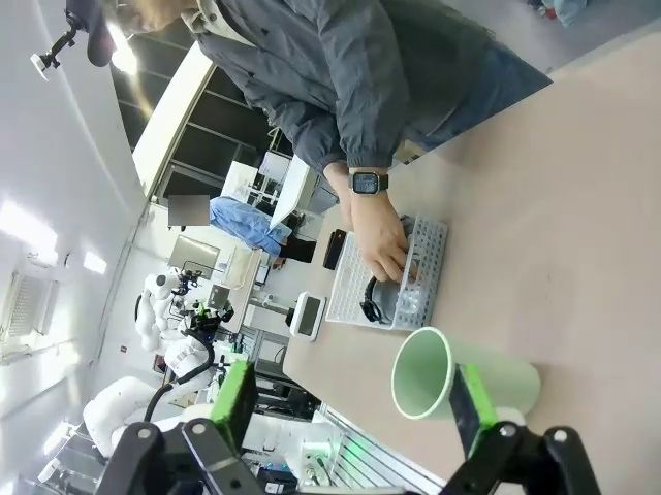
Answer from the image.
Question: How far does the camera sit from the surface at (625, 291)? Reply in plain English.
Answer: The image puts the surface at (625, 291) at a depth of 30.1 cm.

Question: Depth estimate for the surface at (352, 22), please. Reply in plain English.
Answer: As far as I can tell, the surface at (352, 22) is 47.0 cm from the camera.

Question: Which is farther from the spot the photo was taken from, the surface at (92, 378) or the surface at (597, 335)? Reply in plain English.
Answer: Between the surface at (92, 378) and the surface at (597, 335), the object deeper in the scene is the surface at (92, 378).

Question: what depth is the surface at (596, 259) at
Reply in plain English.
Answer: From the lens, the surface at (596, 259) is about 35.0 cm away.

Question: Please identify which of the surface at (489, 41) and the surface at (242, 137) is nearest the camera. Reply in plain English.
Answer: When the surface at (489, 41) and the surface at (242, 137) are compared by distance to the camera, the closer is the surface at (489, 41).

Question: Quick check: how far is the surface at (92, 378) from the surface at (242, 137)? Reply in plain English.
Answer: Taking depth into account, the surface at (92, 378) and the surface at (242, 137) are 477.8 cm apart.

